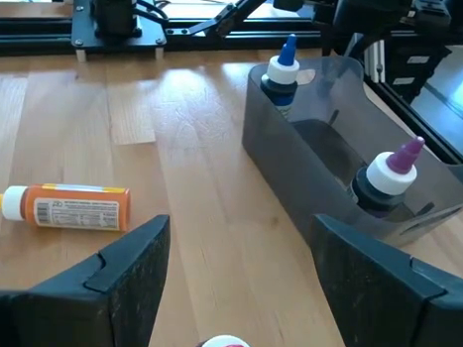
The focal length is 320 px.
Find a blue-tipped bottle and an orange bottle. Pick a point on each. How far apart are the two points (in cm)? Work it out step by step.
Blue-tipped bottle: pixel (280, 85), depth ≈ 29.9 cm
Orange bottle: pixel (51, 205), depth ≈ 24.8 cm
Offset across the image ≈ 21.8 cm
Depth offset = 29.9 - 24.8 = 5.1 cm
Distance = √(offset across the image² + depth offset²) = √(21.8² + 5.1²) = 22.4 cm
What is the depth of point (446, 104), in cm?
201.1
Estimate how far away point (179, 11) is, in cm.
56.6
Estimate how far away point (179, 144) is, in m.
0.354
